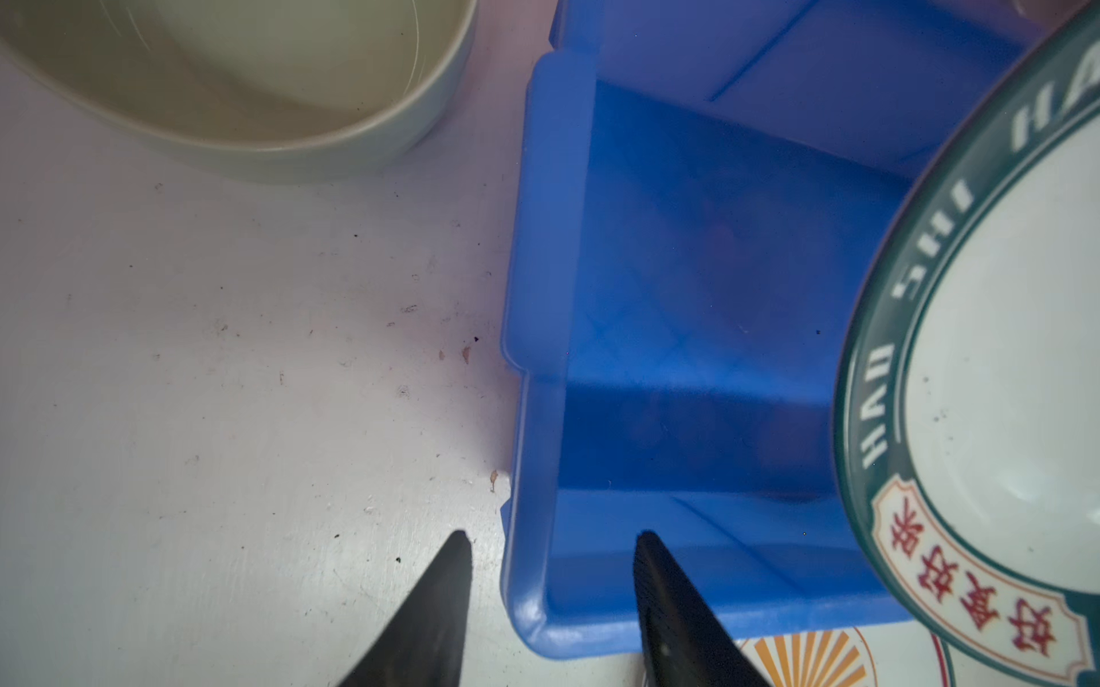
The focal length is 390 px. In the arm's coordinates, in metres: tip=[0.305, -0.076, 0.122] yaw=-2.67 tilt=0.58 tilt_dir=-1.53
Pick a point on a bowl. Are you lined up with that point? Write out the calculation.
Bowl: at (284, 89)
Where the gripper would land: (532, 532)
Error right in the image ~ -0.097 m
Error up in the image ~ 0.164 m
Image right, in the arm's axes = (cos(yaw), sin(yaw)) = (cos(-2.67), sin(-2.67)) = (-0.891, -0.454)
Image up, in the arm's axes = (-sin(yaw), cos(yaw)) = (0.454, -0.891)
Move = error right * image right + error up * image up = -0.097 * (-0.891, -0.454) + 0.164 * (0.454, -0.891) = (0.161, -0.102) m
Goal = tip + move = (0.305, -0.076) + (0.161, -0.102) = (0.466, -0.178) m
Length of the move = sqrt(0.161**2 + (-0.102)**2) = 0.191 m
Lined up (within 0.02 m)? 0.191 >= 0.02, so no
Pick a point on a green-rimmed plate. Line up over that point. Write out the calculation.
Green-rimmed plate: at (968, 387)
Where the gripper would land: (532, 532)
Error right in the image ~ 0.128 m
Error up in the image ~ 0.038 m
Image right, in the arm's axes = (cos(yaw), sin(yaw)) = (cos(-2.67), sin(-2.67)) = (-0.891, -0.454)
Image up, in the arm's axes = (-sin(yaw), cos(yaw)) = (0.454, -0.891)
Move = error right * image right + error up * image up = 0.128 * (-0.891, -0.454) + 0.038 * (0.454, -0.891) = (-0.097, -0.092) m
Goal = tip + move = (0.305, -0.076) + (-0.097, -0.092) = (0.208, -0.168) m
Length of the move = sqrt((-0.097)**2 + (-0.092)**2) = 0.134 m
Lined up to begin with (within 0.02 m)? 0.134 >= 0.02, so no
